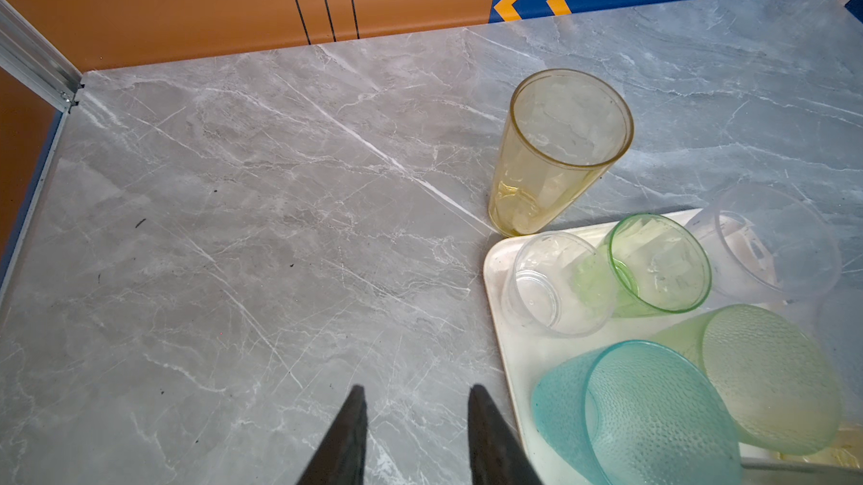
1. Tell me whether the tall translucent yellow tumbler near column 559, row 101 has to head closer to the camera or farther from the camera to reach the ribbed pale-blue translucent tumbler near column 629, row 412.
closer
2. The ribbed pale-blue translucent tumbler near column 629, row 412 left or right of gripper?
right
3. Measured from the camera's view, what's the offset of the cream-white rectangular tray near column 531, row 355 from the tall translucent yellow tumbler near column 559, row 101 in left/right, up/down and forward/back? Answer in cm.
left by 0.9, down by 19.8, forward by 3.7
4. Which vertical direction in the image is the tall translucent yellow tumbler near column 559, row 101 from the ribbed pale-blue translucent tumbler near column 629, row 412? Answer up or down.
up
